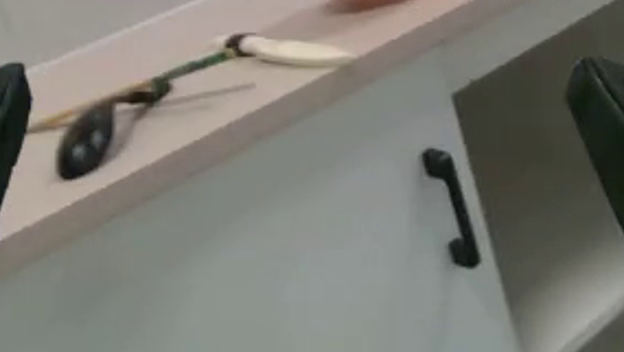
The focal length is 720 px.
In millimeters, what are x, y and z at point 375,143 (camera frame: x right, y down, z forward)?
(46, -25, 553)

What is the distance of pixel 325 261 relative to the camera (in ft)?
1.79

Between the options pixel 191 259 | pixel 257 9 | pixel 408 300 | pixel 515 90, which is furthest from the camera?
pixel 515 90

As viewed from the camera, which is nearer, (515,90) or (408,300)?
(408,300)

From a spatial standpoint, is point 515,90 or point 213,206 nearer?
point 213,206

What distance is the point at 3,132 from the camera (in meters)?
0.11

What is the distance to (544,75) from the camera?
994mm

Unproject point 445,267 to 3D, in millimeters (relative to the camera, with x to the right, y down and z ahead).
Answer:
(107, 75, 614)

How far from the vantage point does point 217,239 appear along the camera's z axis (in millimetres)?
492

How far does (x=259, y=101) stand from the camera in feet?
1.62

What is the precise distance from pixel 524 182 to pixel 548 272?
0.745ft

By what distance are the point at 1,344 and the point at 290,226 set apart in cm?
20.6

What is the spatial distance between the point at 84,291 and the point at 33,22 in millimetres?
652

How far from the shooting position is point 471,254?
604 millimetres

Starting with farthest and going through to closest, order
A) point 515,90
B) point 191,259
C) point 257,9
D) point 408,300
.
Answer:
1. point 515,90
2. point 257,9
3. point 408,300
4. point 191,259

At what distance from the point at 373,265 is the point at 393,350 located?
77 mm

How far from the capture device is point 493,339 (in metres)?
0.66

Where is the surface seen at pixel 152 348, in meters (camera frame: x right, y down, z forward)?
(-0.107, 0.114, 0.478)

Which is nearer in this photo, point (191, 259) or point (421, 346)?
point (191, 259)

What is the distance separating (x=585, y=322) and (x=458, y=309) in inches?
7.64

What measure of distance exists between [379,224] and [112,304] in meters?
0.21

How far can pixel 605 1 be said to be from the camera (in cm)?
67.7

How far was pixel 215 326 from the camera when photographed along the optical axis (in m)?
0.50
